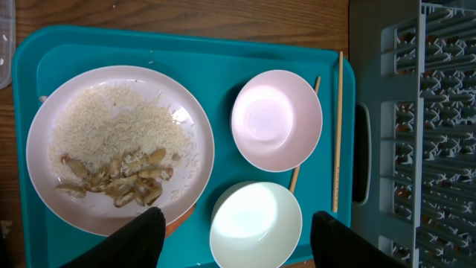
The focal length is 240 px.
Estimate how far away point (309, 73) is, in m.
0.346
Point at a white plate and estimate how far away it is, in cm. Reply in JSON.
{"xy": [90, 212], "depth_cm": 26.5}
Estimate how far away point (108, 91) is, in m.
0.263
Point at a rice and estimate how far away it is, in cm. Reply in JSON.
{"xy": [111, 125], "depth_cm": 26.3}
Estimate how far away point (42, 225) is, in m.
0.254
